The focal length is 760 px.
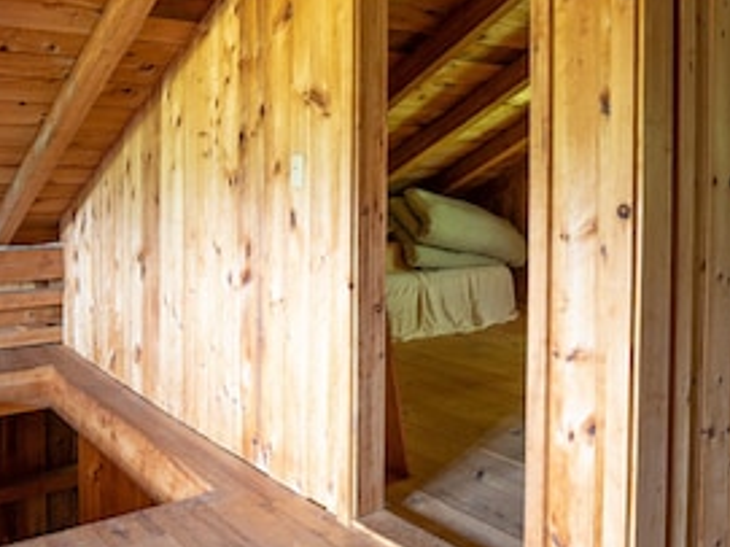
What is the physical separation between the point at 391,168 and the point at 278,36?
9.53 feet

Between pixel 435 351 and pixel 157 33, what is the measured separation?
262cm

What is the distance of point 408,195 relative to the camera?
556 cm

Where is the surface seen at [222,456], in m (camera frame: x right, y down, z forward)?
(-0.53, 0.66, 2.94)

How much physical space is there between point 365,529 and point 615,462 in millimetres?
951

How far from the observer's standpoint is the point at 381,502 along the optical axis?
7.88ft

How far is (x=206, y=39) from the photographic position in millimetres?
2926

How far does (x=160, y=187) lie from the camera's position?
134 inches

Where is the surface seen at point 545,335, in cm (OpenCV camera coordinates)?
(40, 13, 171)

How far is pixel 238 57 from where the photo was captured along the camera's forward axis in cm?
273

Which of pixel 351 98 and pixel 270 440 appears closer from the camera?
pixel 351 98

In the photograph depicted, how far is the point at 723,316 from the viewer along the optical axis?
1.77 metres

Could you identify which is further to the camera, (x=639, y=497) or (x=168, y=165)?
(x=168, y=165)

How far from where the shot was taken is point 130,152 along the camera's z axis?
3.68m

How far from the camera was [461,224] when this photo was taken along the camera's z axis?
5.59 meters

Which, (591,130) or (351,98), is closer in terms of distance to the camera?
(591,130)

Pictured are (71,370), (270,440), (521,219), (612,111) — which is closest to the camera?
(612,111)

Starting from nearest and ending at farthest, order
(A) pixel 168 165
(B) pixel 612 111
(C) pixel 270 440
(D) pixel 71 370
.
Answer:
(B) pixel 612 111 → (C) pixel 270 440 → (A) pixel 168 165 → (D) pixel 71 370

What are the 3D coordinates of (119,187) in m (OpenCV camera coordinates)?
(-1.24, -0.45, 3.84)

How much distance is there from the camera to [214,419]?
10.1 ft

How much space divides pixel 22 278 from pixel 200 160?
2.06 m

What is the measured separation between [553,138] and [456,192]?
469 centimetres

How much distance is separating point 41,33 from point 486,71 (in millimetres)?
2586
